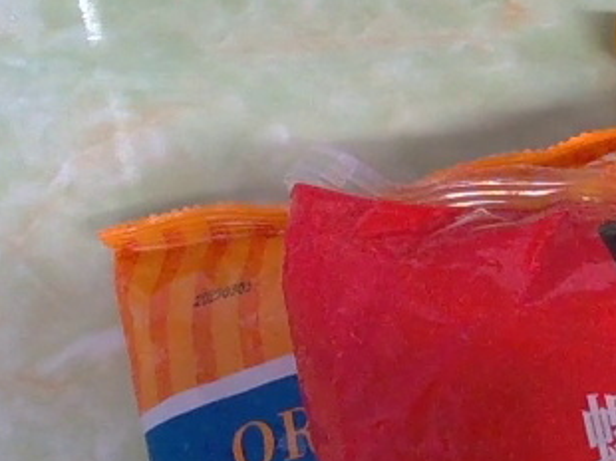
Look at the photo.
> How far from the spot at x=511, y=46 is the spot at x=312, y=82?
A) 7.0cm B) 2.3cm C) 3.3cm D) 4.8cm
A)
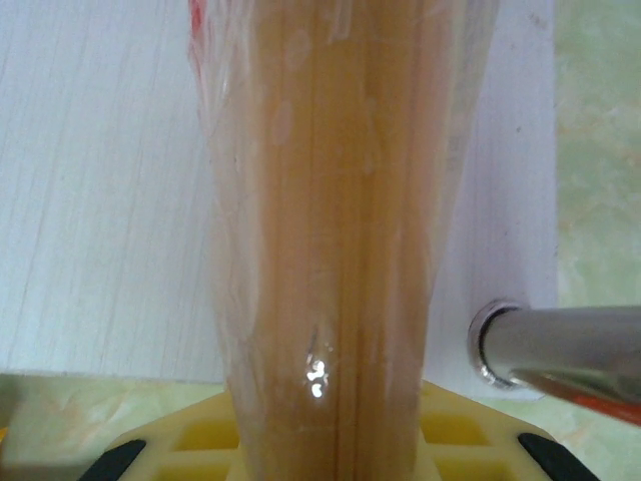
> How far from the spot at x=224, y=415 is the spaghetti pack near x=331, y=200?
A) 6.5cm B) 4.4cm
B)
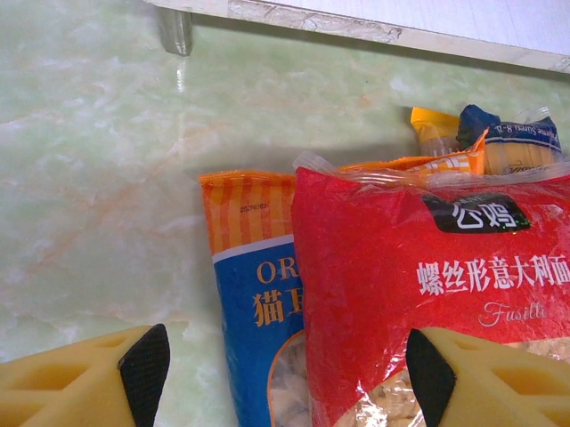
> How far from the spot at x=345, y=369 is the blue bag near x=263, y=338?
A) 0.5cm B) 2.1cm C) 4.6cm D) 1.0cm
C)
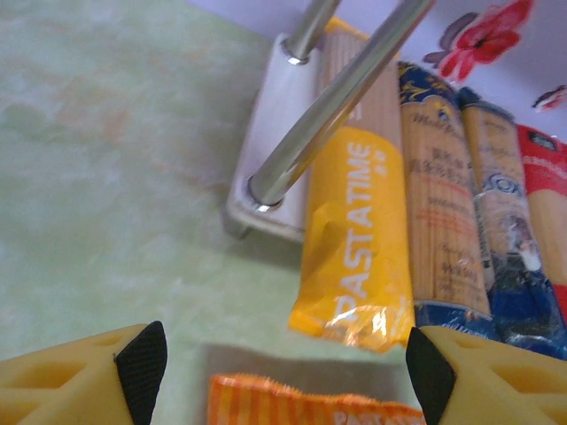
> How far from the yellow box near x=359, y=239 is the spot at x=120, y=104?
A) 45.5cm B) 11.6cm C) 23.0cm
C)
